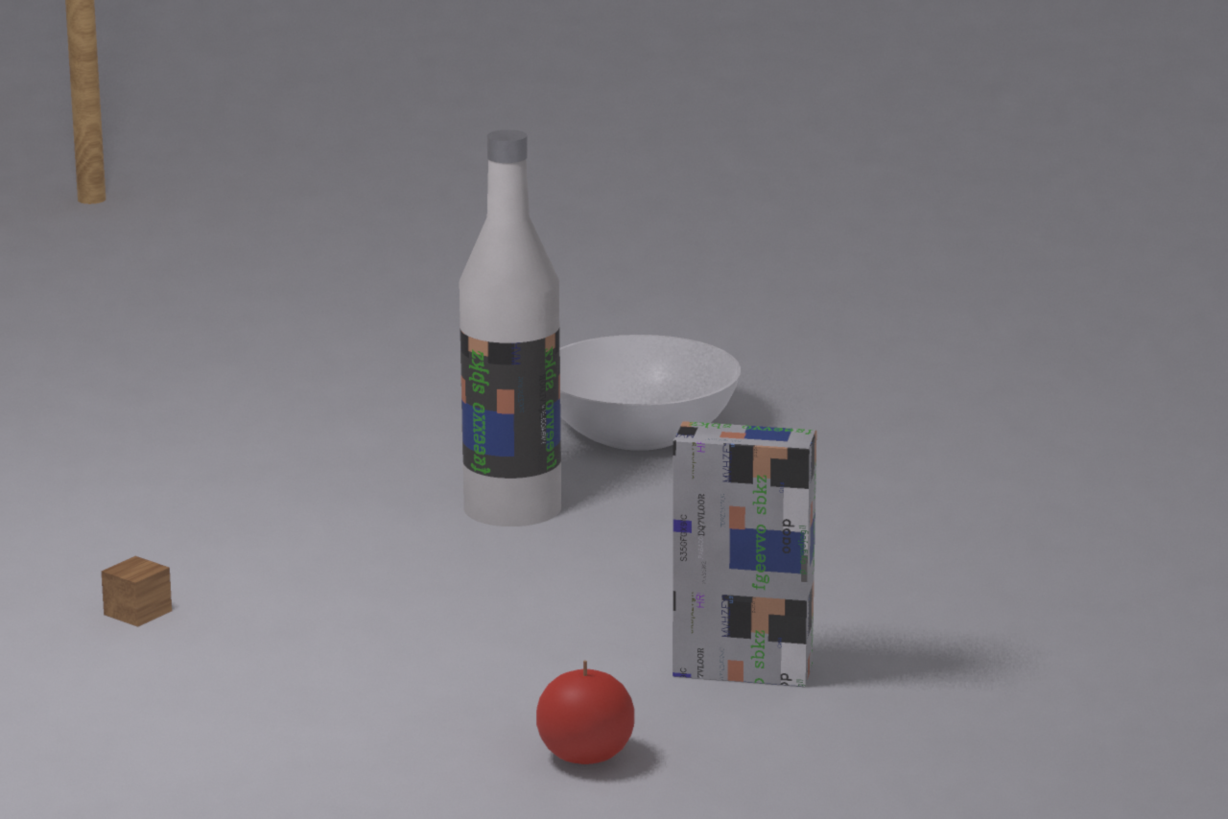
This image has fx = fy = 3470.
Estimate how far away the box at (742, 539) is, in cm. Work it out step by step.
Physical size ≈ 18.2 cm
Edges: (740, 681), (745, 426)
Apparent size = √((745 − 740)² + (681 − 426)²) = 255 px
Distance from the camera = focal length × physical size ÷ apparent size = 3470 × 18.2 ÷ 255 = 247.7 cm
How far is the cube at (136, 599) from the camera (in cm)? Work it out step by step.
Physical size ≈ 5.3 cm
Edges: (134, 556), (138, 626)
Apparent size = √((138 − 134)² + (626 − 556)²) = 70 px
Distance from the camera = focal length × physical size ÷ apparent size = 3470 × 5.3 ÷ 70 = 262.7 cm
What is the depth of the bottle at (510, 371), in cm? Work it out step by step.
Physical size ≈ 30.7 cm
Edges: (506, 129), (513, 525)
Apparent size = √((513 − 506)² + (525 − 129)²) = 396 px
Distance from the camera = focal length × physical size ÷ apparent size = 3470 × 30.7 ÷ 396 = 269.0 cm
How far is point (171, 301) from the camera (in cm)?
315.4
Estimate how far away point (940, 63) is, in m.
3.906
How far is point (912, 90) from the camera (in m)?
3.802
